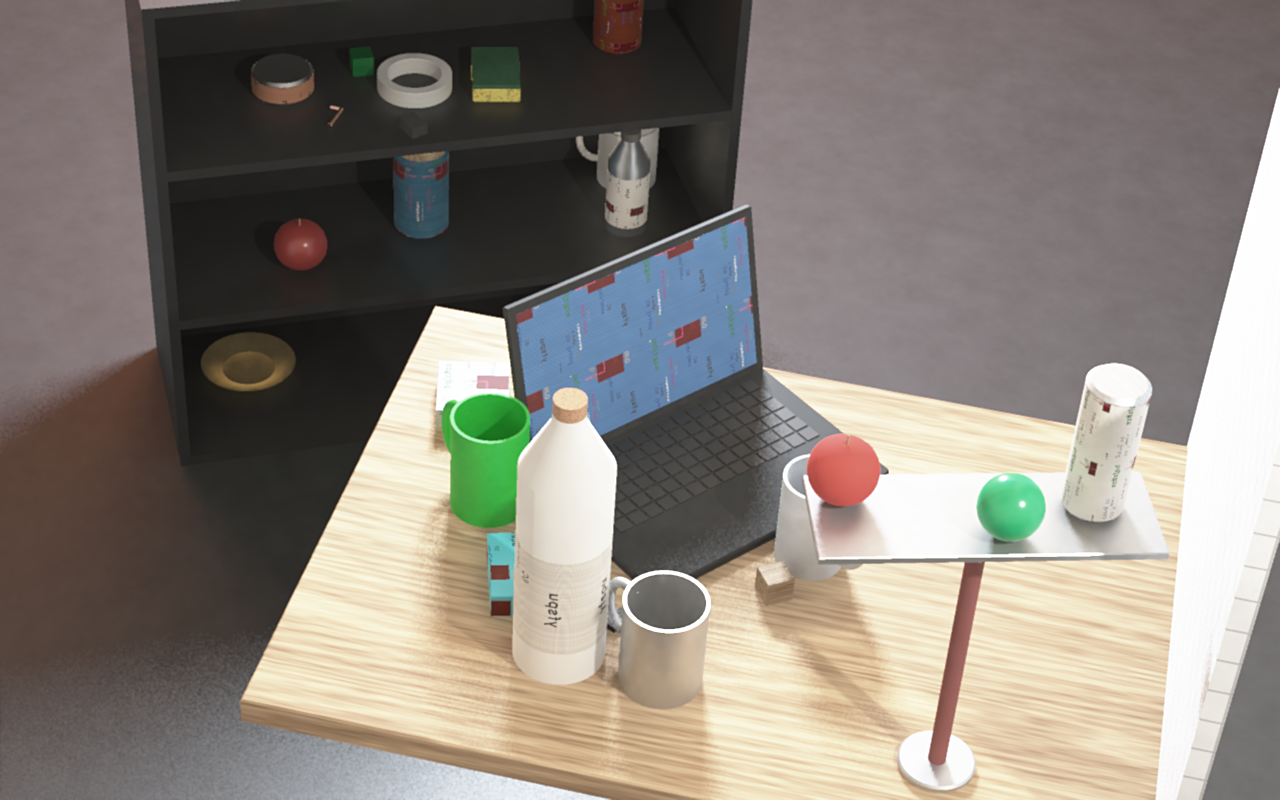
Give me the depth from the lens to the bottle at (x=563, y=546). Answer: around 7.2 feet
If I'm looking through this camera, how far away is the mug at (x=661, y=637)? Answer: around 7.3 feet
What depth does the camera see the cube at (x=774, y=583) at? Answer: around 7.8 feet
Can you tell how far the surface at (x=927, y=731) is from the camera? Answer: around 7.5 feet
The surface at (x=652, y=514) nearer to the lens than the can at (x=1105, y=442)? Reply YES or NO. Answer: NO
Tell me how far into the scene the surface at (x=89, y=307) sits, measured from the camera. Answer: around 12.6 feet
